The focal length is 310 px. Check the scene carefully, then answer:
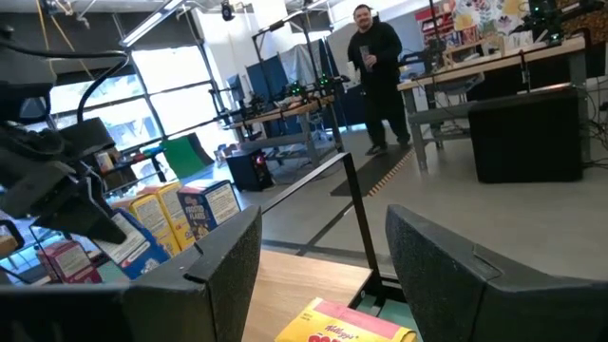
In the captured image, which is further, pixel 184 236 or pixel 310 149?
pixel 310 149

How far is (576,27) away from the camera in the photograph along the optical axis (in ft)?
6.87

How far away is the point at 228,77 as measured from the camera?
481.3 cm

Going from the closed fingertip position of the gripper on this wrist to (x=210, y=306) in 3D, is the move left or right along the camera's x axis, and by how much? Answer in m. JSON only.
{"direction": "left", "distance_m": 0.029}

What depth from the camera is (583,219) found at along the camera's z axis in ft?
5.18

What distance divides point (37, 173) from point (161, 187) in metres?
0.20

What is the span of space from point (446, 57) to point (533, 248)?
175.5 cm

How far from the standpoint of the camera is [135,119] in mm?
4421

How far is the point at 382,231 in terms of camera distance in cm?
198.1

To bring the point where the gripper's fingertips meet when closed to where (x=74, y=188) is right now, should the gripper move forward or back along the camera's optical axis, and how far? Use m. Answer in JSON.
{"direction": "forward", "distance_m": 0.189}

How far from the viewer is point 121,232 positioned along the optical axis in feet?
1.08

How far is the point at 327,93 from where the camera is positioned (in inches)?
131.71

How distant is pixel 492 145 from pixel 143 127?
435.4cm

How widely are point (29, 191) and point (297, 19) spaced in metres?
4.09

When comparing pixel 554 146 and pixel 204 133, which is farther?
pixel 204 133

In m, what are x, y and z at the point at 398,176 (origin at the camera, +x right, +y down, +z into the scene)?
(0.845, 0.037, 2.748)

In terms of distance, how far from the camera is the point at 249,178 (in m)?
3.49

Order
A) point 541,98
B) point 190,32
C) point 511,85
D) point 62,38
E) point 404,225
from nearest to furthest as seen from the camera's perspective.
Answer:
1. point 404,225
2. point 541,98
3. point 511,85
4. point 62,38
5. point 190,32

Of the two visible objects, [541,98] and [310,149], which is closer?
[541,98]

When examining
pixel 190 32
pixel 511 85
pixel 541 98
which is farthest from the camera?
pixel 190 32

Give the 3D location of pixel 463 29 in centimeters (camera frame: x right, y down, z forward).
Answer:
(137.6, -122.5, 263.9)

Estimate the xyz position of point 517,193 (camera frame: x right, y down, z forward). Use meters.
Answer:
(1.383, 0.138, 1.981)

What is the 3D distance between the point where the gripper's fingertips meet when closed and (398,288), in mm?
282

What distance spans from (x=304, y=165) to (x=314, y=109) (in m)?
0.75

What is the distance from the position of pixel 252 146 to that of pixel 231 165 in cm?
33.2

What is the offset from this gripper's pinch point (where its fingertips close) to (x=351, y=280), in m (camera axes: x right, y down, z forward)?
(0.040, 0.098, 0.222)

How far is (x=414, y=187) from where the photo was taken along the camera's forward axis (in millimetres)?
2430
